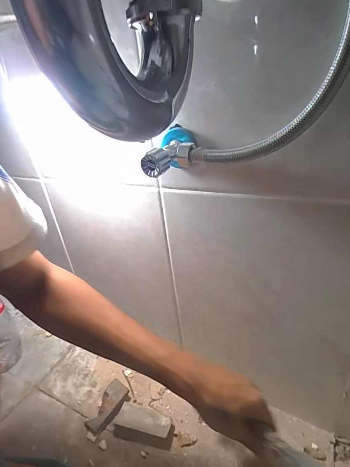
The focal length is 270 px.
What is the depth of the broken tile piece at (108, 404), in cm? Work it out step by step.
Edge pixels: (122, 383), (91, 432)
Physical size ≈ 10.1 cm
Size in pixels = sqrt((122 - 91)^2 + (432 - 383)^2) = 58 px
Distance from the camera = focal length * physical size / size in pixels = 270 * 10.1 / 58 = 47.0 cm
